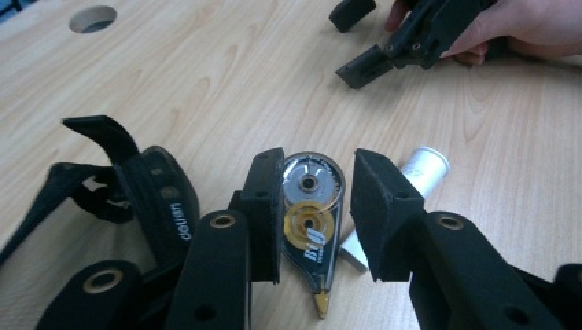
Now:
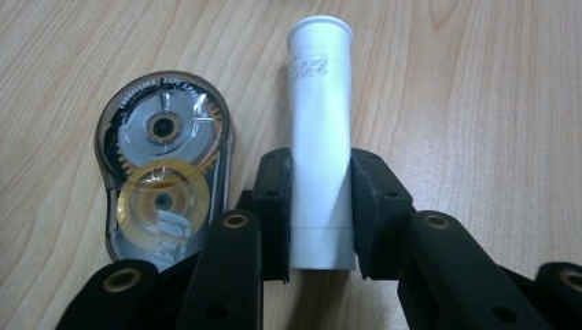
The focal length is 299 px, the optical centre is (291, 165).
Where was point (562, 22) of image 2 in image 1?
[549, 147]
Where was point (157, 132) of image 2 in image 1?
[304, 185]
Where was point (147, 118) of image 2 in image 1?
[300, 177]
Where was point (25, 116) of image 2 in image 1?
[220, 164]
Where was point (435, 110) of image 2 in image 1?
[464, 193]
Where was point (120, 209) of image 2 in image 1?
[285, 225]
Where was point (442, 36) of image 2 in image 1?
[471, 146]
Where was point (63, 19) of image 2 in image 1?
[239, 109]
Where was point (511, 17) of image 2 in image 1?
[516, 139]
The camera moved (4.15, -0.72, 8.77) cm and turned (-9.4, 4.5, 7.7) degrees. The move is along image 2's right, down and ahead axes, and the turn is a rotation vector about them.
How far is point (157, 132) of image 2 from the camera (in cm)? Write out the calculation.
In image 1: (304, 185)
Lens distortion: small
With the camera's turn undone = (304, 185) rotated by (9.4, -4.5, -7.7) degrees = (280, 136)
Shift in x = 280 - 157 = 123 px
Pixels from centre = 280 - 291 = -11 px
Depth = (focal length * move right - pixels from centre * move ahead) / shift = (299 * 4.15 - (-11) * 8.77) / 123 = (1240.85 - (-96.47)) / 123 = 1337.32 / 123 = 10.9 cm
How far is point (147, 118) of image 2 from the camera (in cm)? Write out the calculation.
In image 1: (300, 177)
Lens distortion: small
With the camera's turn undone = (300, 177) rotated by (9.4, -4.5, -7.7) degrees = (275, 128)
Shift in x = 275 - 147 = 128 px
Pixels from centre = 275 - 291 = -16 px
Depth = (focal length * move right - pixels from centre * move ahead) / shift = (299 * 4.15 - (-16) * 8.77) / 128 = (1240.85 - (-140.32)) / 128 = 1381.17 / 128 = 10.8 cm
